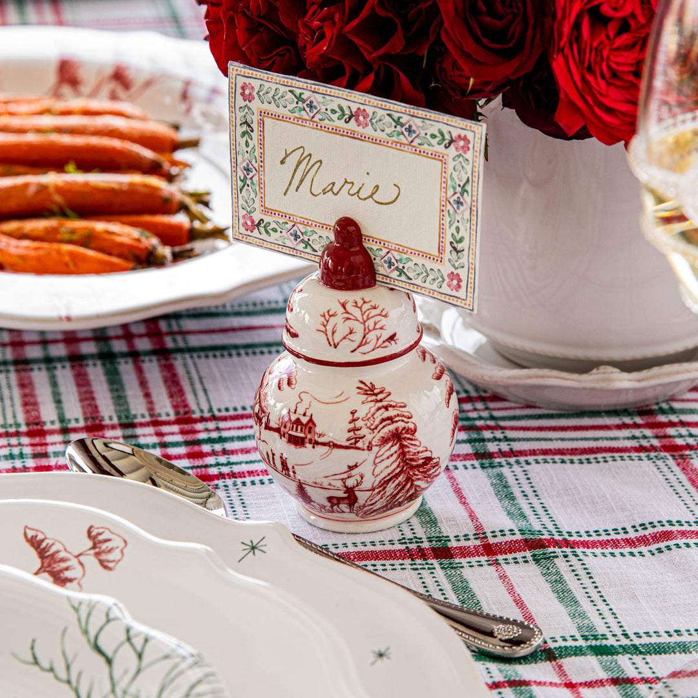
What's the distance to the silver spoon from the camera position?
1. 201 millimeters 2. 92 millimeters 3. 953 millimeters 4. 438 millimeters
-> 4.
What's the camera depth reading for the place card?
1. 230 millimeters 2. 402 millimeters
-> 2.
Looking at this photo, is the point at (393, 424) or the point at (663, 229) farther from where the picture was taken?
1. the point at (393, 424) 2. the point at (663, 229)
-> 1.
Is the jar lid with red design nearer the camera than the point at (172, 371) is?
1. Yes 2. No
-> 1.
